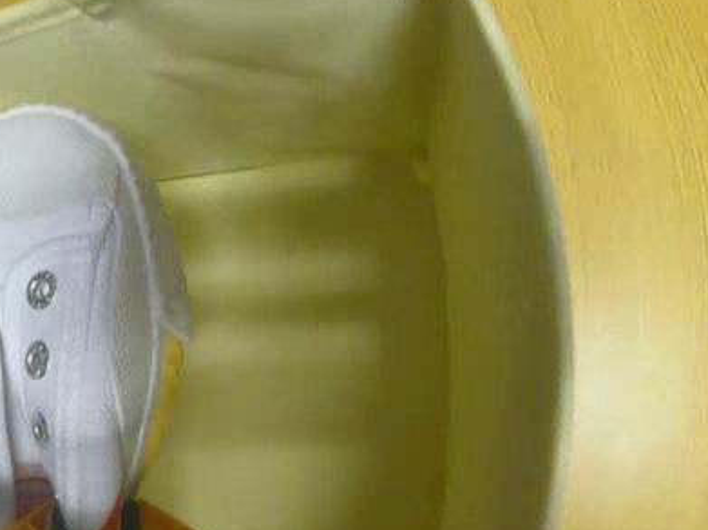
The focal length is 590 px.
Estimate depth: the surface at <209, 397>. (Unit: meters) The depth is 0.282 meters.
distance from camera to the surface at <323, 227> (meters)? Roughly 0.286 meters from the viewpoint.
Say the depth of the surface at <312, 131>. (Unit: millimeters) I'd estimate 244 millimeters.
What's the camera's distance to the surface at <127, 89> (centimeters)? Close to 18.0 centimeters.
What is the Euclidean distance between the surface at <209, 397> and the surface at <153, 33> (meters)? My estimate is 0.202 meters.
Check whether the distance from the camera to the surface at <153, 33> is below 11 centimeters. No.
